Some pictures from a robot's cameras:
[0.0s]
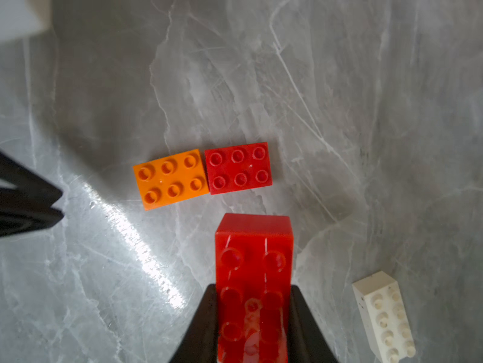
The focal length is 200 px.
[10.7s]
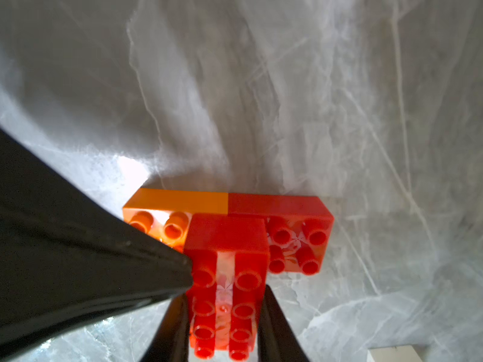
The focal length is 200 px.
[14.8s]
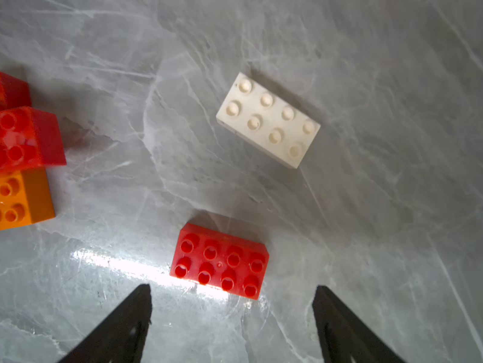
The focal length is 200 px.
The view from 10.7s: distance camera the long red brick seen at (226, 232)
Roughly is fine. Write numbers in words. Eighty-one millimetres
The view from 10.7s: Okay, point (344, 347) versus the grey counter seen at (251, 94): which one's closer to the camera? The grey counter seen at (251, 94)
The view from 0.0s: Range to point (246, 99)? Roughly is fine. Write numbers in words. One hundred seventy-two millimetres
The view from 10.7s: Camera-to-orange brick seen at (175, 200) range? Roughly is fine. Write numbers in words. Ninety-eight millimetres
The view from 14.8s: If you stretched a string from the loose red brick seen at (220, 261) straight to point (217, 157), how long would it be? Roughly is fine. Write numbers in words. Seventy millimetres
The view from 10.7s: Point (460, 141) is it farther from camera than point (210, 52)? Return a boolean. True
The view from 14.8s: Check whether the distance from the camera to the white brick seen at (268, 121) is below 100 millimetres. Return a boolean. False
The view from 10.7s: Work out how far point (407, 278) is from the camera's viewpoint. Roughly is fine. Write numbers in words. One hundred forty millimetres
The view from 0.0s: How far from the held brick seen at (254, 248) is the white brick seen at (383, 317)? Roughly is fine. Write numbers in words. One hundred sixty-one millimetres
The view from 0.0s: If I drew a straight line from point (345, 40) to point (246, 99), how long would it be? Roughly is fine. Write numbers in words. One hundred two millimetres
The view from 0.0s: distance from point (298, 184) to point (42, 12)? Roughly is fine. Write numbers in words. Two hundred thirty-four millimetres
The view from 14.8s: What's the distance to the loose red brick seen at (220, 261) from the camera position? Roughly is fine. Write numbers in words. One hundred forty millimetres
